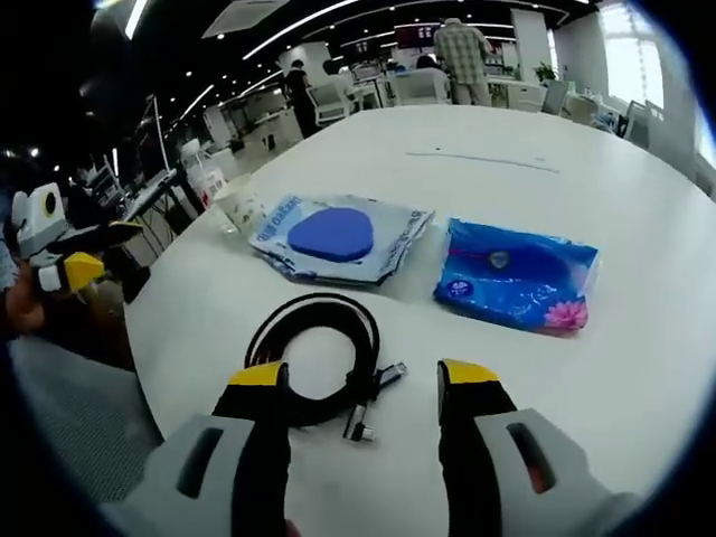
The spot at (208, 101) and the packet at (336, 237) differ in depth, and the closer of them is the packet at (336, 237).
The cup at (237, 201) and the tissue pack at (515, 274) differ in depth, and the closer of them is the tissue pack.
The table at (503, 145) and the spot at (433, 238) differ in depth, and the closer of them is the spot at (433, 238).
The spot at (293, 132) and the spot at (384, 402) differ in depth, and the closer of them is the spot at (384, 402).
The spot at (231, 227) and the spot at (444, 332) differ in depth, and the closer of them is the spot at (444, 332).
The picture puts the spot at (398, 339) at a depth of 6.4 in.
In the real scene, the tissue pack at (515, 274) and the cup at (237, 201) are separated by 12.5 in, point to point.
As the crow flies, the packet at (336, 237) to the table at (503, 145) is 15.2 in.
